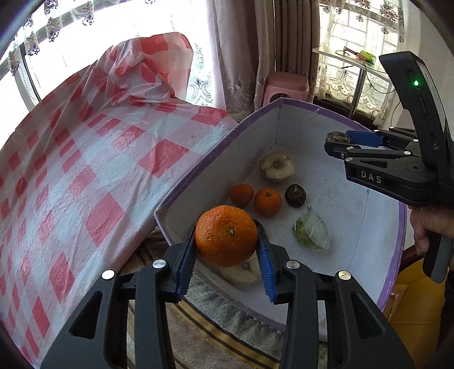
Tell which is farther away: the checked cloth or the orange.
Comparing the orange and the checked cloth, the more distant object is the checked cloth.
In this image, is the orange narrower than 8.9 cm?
yes
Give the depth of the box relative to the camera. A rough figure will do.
The depth of the box is 20 cm.
